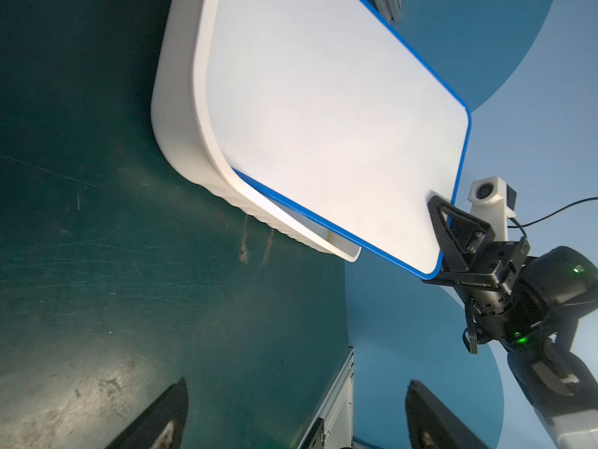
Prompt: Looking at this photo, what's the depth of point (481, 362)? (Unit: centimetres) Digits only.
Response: 49.8

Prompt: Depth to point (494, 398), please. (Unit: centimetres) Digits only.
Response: 50.3

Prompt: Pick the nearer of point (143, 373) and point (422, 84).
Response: point (143, 373)

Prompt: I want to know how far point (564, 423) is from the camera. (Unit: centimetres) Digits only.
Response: 23.4

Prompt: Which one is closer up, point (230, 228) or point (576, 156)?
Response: point (230, 228)

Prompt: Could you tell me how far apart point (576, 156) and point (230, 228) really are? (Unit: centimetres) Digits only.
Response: 53.1

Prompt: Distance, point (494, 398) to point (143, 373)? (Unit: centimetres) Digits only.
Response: 65.6

